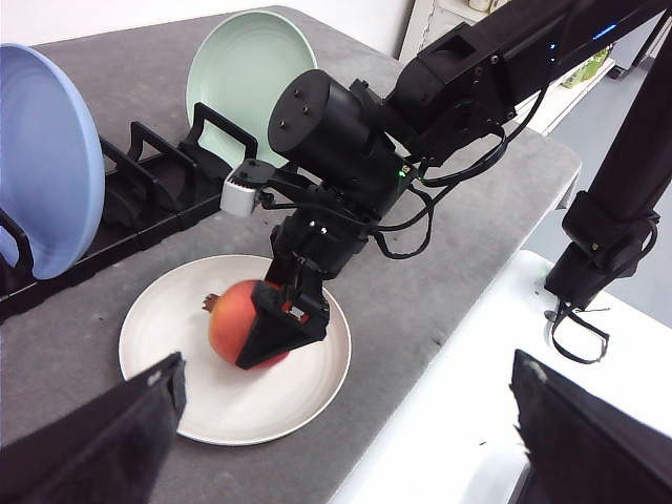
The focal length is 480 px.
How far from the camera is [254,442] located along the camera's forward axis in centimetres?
36.8

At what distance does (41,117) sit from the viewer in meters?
0.43

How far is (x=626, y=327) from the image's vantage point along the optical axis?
1.955ft

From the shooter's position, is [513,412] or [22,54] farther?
[513,412]

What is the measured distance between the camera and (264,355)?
0.38 metres

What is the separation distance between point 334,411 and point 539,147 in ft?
2.32

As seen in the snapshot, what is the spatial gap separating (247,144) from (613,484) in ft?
1.83

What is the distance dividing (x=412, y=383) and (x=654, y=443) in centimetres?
40.0

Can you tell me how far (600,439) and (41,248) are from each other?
0.50 metres

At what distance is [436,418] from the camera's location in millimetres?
448

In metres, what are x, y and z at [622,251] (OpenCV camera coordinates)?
(0.289, 0.000, 0.508)

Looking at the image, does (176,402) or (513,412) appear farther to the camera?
(513,412)

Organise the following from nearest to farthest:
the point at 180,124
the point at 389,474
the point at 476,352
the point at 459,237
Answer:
the point at 389,474 < the point at 476,352 < the point at 459,237 < the point at 180,124

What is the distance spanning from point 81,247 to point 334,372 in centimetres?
24.3

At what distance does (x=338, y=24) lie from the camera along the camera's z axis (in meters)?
1.45

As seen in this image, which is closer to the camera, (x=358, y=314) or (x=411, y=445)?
(x=411, y=445)

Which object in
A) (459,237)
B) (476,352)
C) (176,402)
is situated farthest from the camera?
(459,237)

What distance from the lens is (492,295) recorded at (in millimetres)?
589

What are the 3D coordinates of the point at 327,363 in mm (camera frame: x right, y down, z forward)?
(-21, 107, 453)

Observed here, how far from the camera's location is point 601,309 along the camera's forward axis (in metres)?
0.61

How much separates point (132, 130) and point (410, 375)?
41.3 centimetres

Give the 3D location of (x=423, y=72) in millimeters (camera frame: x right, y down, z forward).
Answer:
(49, -119, 318)

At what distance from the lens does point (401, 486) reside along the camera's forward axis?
1.298 feet
